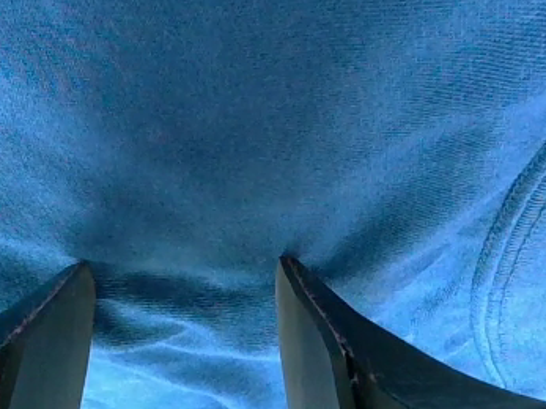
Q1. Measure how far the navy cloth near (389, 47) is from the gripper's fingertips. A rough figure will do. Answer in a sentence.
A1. The distance separating the navy cloth from the fingertips is 7 cm.

